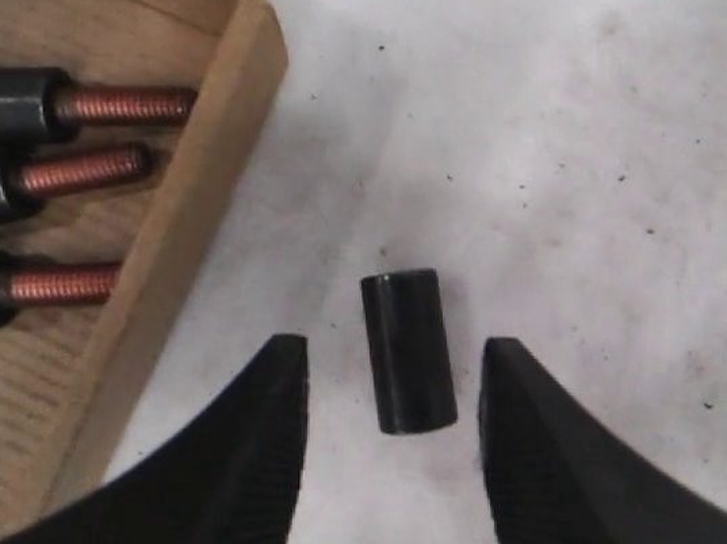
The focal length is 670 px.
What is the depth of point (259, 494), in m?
0.08
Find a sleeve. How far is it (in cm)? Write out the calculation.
Location: (408, 349)
Endpoints: (397, 273), (420, 432)
Apparent size = √((420 - 397)² + (432 - 273)²) = 161 px
True size ≈ 3.4 cm
Depth = focal length × true size / apparent size = 670 × 3.4 / 161 = 14.1 cm
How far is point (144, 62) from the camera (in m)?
0.17
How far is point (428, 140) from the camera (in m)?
0.17
